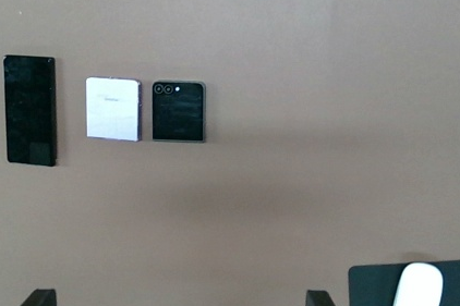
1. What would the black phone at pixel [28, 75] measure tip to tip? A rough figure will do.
0.16m
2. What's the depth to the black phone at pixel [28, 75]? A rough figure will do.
0.59m
